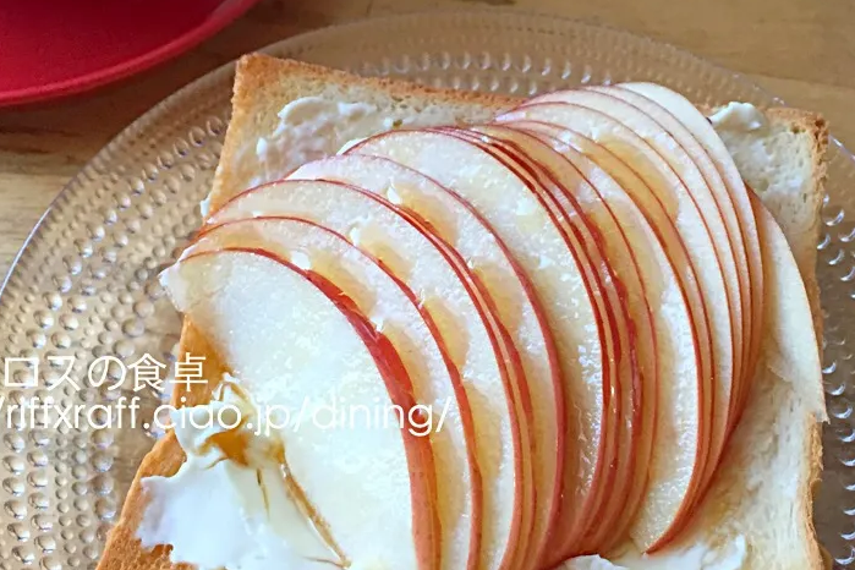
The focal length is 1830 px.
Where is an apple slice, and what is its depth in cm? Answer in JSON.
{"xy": [553, 288], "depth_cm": 32.2}
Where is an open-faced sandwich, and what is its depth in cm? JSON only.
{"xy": [499, 417], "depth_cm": 30.8}
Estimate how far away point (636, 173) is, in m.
0.338
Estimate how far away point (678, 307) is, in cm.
32.2
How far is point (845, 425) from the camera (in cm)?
35.0
